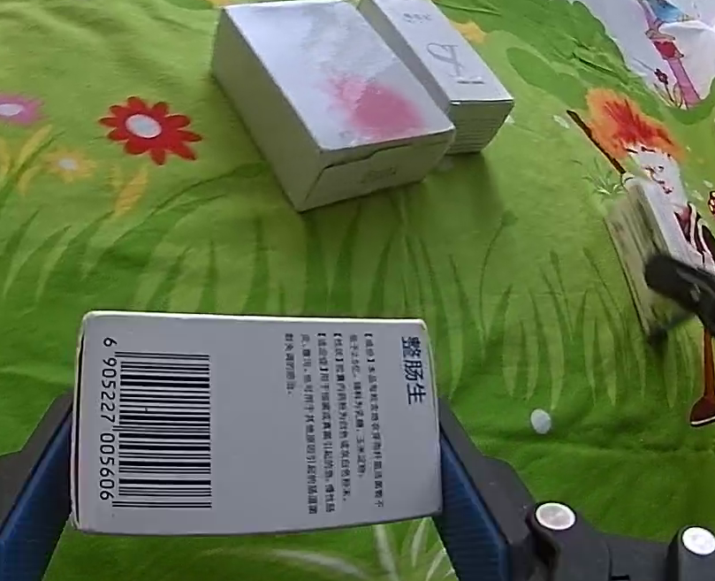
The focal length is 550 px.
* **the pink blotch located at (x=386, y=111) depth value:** 7.7 inches
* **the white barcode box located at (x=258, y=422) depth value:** 3.6 inches
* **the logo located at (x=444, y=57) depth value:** 9.1 inches
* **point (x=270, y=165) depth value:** 8.1 inches
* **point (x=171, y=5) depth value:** 9.4 inches
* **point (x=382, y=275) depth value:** 8.0 inches
